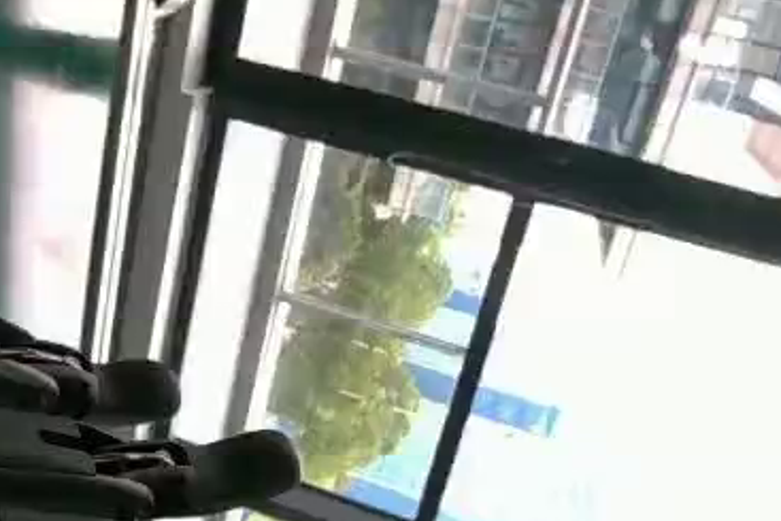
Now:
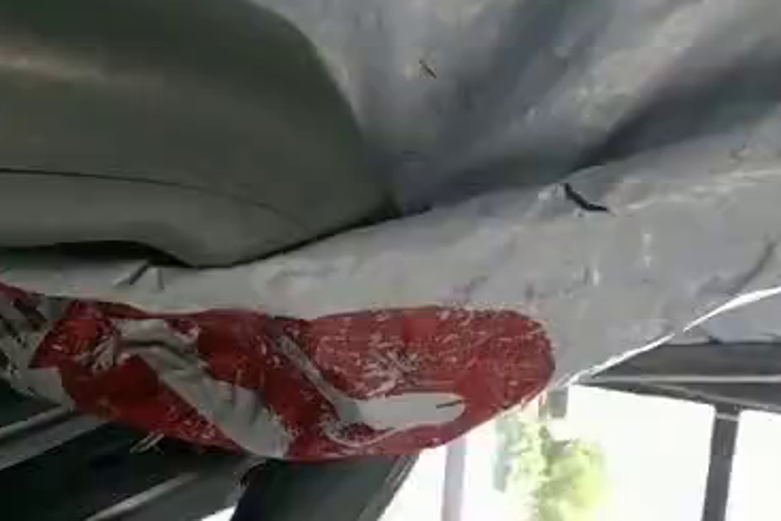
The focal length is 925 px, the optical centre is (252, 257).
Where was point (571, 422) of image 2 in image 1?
[392, 204]
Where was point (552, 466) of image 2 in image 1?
[367, 244]
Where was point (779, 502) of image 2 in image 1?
[555, 292]
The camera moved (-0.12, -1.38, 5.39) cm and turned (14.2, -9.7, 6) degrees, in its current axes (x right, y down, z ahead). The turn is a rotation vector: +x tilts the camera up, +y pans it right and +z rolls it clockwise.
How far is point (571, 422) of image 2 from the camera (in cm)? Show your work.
Match in image 1: (392, 204)
Lens distortion: small
With the camera's turn undone = (392, 204) rotated by (-14.2, 9.7, -6) degrees = (568, 414)
Disparity in y = 414 − 422 = -8 px, too small to triangulate
Depth by eye ≈ 286.2 cm
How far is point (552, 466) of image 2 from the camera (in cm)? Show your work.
Match in image 1: (367, 244)
Lens distortion: small
With the camera's turn undone = (367, 244) rotated by (-14.2, 9.7, -6) degrees = (547, 460)
Disparity in y = 460 − 466 = -6 px, too small to triangulate
Depth by eye ≈ 289.5 cm
